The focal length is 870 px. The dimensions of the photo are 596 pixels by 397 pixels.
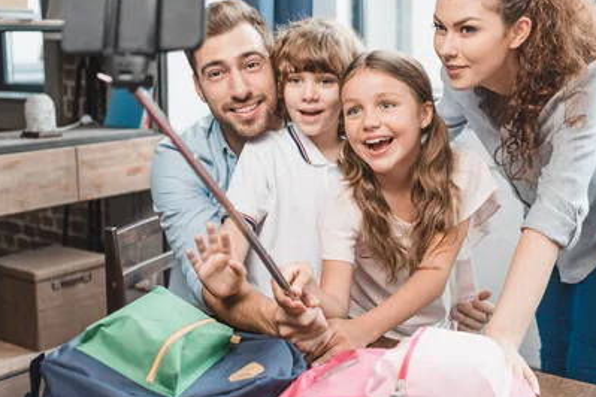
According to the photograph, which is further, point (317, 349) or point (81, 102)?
point (81, 102)

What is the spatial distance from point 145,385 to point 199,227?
586mm

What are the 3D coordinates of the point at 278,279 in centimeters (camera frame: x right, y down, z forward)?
(-2, 9, 102)

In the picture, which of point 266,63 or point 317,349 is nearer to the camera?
point 317,349

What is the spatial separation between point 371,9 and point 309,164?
2047mm

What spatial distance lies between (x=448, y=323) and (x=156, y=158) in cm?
64

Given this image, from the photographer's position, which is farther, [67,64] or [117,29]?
[67,64]

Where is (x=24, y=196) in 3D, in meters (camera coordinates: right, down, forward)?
(-0.86, -0.01, 2.79)

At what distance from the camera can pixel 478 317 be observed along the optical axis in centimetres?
152

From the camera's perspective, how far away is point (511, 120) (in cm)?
158

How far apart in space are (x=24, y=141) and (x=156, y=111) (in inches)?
90.7

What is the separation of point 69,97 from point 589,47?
265 cm

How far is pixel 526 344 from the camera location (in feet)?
9.77

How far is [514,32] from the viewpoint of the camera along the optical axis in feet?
4.85

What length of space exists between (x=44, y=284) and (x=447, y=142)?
1861 millimetres

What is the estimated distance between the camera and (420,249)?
1.41 m

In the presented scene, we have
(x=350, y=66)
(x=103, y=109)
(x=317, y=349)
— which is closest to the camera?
(x=317, y=349)

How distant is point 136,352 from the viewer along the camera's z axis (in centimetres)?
104

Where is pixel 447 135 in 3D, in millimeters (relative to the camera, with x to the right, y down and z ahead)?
(261, -111, 1502)

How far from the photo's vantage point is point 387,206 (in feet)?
4.72

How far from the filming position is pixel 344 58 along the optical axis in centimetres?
156

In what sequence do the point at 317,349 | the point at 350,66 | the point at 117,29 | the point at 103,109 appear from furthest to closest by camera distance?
the point at 103,109, the point at 350,66, the point at 317,349, the point at 117,29

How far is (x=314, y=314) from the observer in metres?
1.20
